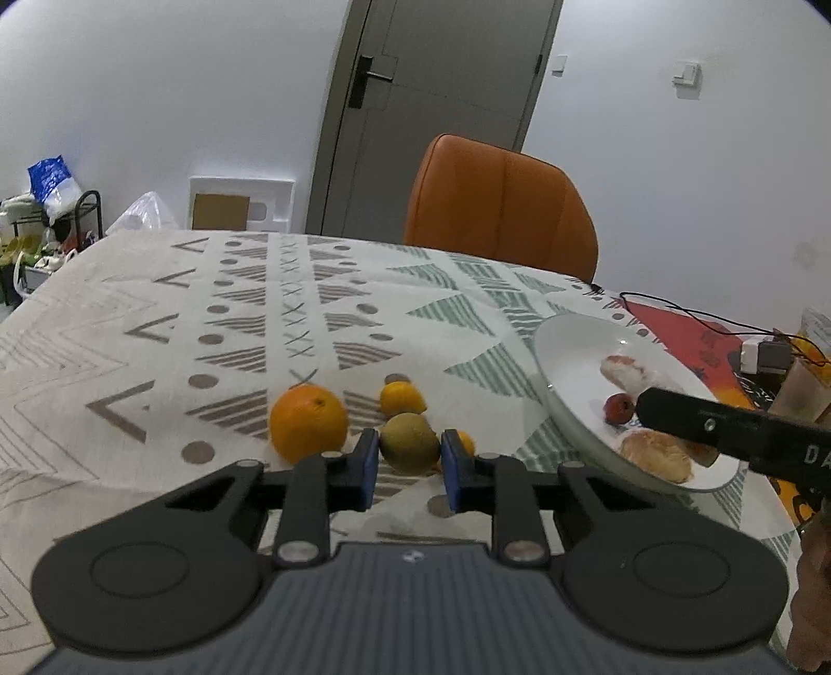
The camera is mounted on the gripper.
The span of the round brownish-green fruit located at (x=411, y=450) from edge to edge is 2.1 centimeters.
Between the round brownish-green fruit located at (x=411, y=450) and the small yellow fruit located at (x=399, y=397), the one that comes first in depth is the round brownish-green fruit.
In this image, the depth of the white plate is roughly 32.0 centimeters.
The large orange located at (x=307, y=420) has a depth from the camera of 17.6 centimeters.
